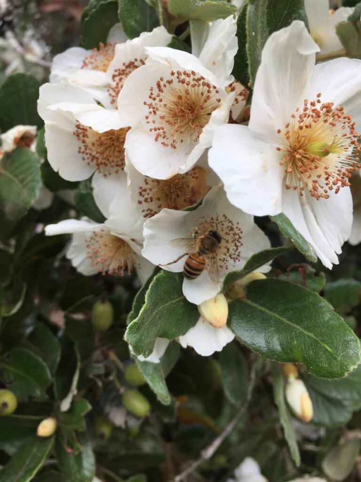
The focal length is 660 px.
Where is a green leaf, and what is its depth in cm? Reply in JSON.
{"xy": [284, 413], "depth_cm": 18.3}
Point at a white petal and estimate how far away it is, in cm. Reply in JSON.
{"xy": [281, 77], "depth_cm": 13.9}
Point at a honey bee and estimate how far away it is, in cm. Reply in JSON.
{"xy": [199, 255], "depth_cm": 15.1}
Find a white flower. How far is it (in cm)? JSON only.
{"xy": [178, 102], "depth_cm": 15.2}
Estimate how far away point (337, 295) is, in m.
0.209
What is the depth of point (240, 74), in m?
0.147
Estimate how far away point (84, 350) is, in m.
0.199
